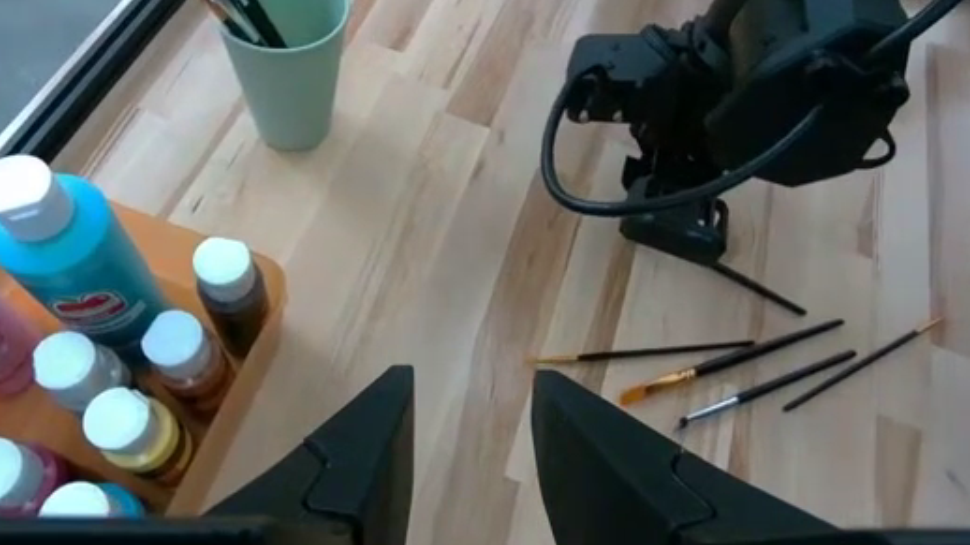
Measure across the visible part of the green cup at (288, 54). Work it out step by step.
True size ≈ 6.5 cm
Edges: (228, 45), (337, 63)
Size in pixels = √((337 - 228)² + (63 - 45)²) = 110 px
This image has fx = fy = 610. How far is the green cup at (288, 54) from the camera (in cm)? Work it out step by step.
Distance = focal length · true size / size in pixels = 610 · 6.5 / 110 = 36.0 cm
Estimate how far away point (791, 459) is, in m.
0.385
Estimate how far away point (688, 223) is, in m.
0.324
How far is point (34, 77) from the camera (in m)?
1.501
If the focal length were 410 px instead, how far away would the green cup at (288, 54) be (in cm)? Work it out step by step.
Distance = focal length · true size / size in pixels = 410 · 6.5 / 110 = 24.2 cm
